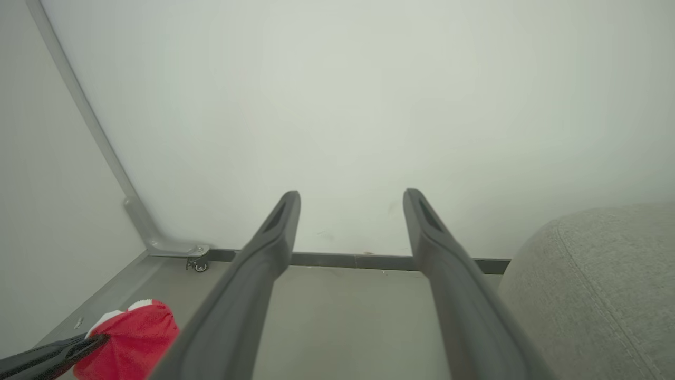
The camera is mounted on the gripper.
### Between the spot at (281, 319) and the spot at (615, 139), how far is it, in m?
0.752 m

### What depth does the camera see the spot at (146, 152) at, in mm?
683 mm

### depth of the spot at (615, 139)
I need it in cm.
42.7 cm

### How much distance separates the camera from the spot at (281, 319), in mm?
608 mm

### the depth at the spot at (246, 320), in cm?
6.3 cm

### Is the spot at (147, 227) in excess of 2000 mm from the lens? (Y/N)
N

